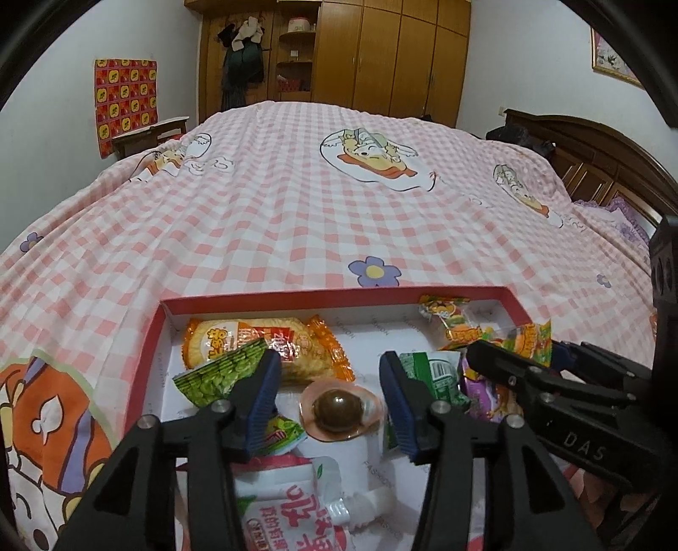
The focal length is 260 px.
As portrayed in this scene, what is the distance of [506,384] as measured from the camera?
0.104 metres

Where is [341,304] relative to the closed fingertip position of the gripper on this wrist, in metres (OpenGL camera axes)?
(0.010, 0.025, -0.047)

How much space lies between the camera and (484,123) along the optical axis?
178.7 centimetres

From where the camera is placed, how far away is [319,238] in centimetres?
27.5

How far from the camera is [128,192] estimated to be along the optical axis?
1.134ft

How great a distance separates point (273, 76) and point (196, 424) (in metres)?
3.354

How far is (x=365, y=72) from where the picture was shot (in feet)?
6.272

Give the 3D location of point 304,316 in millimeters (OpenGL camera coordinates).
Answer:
(-16, -18, -176)

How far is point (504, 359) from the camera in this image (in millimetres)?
113

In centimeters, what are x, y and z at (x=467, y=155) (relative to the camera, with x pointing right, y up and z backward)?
(44.8, 43.1, -66.7)

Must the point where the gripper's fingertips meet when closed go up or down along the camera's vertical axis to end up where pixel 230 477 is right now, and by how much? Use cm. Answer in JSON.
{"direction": "down", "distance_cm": 1.7}

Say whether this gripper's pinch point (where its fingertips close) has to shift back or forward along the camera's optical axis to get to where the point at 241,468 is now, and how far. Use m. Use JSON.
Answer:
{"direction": "back", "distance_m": 0.056}

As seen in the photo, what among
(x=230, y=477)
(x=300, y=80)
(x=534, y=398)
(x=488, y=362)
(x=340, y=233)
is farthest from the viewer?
(x=300, y=80)

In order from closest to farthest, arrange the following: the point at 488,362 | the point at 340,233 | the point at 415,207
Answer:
1. the point at 488,362
2. the point at 340,233
3. the point at 415,207

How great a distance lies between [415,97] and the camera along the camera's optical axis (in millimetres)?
2079

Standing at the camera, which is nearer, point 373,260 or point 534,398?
point 534,398

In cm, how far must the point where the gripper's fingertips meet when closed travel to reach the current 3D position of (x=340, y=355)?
3.2

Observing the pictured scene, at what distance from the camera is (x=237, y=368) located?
12.0 cm

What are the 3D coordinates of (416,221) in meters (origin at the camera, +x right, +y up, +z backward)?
(0.120, 0.092, -0.331)

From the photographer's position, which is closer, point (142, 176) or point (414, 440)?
point (414, 440)

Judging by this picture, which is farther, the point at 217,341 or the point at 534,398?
the point at 217,341

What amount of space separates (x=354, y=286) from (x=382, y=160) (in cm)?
44.4

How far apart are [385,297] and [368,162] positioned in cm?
46.7

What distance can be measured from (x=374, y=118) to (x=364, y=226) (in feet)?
2.111

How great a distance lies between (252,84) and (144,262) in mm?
3295

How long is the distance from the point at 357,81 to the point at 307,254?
8.915 feet

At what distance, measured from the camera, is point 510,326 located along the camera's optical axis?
18.8 centimetres
